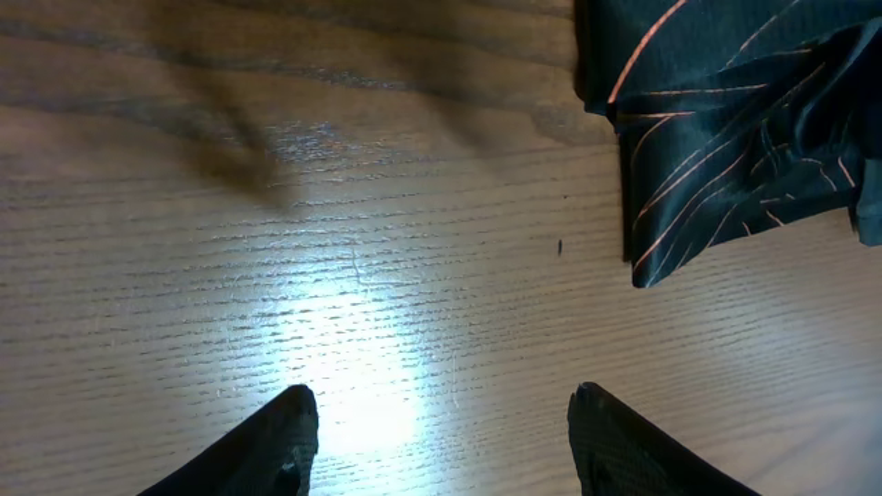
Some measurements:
What's the forward offset of the black fabric at column 733, row 84 from the fingertips along the tool axis?
(A) 15.4 centimeters
(B) 9.6 centimeters
(C) 24.6 centimeters
B
what correction lines the end effector up with the black fabric at column 733, row 84? horizontal and vertical
(A) 10.3 centimeters to the left, 5.5 centimeters up
(B) 10.3 centimeters to the right, 5.5 centimeters up
(C) 10.3 centimeters to the right, 5.5 centimeters down
(D) 10.3 centimeters to the left, 5.5 centimeters down
B
